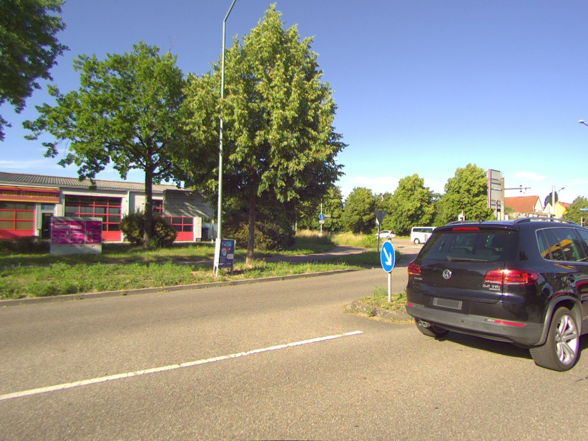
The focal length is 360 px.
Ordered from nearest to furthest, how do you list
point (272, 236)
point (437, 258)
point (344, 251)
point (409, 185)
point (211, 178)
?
point (437, 258) → point (211, 178) → point (272, 236) → point (344, 251) → point (409, 185)

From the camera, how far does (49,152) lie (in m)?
16.3

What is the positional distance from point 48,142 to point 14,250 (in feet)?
16.2

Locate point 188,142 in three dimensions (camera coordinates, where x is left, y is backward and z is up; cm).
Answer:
(343, -1172, 244)

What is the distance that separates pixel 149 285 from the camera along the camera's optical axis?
9.52 meters

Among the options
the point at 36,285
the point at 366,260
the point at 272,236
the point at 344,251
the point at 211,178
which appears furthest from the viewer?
the point at 344,251

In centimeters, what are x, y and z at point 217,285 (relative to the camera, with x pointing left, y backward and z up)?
(218, -1019, -177)

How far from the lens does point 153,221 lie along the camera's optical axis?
19.7 metres

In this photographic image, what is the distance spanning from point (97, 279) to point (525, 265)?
31.3 ft

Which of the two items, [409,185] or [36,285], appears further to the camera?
[409,185]

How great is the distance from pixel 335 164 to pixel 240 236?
948 centimetres

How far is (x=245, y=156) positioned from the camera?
12995mm

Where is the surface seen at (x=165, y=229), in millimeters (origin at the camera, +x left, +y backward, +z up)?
(7287, -20402, -473)

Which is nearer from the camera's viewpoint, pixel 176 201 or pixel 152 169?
pixel 152 169

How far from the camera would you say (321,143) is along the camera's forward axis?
1269 centimetres

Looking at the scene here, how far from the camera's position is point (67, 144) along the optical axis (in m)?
16.1

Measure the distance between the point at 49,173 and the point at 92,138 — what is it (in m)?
20.8

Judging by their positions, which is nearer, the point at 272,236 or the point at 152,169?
the point at 152,169

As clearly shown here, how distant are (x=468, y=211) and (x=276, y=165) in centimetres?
5651

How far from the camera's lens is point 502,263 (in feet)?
12.7

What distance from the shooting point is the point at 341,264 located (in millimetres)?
15291

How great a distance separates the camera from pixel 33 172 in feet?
104

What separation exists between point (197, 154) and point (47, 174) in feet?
86.5
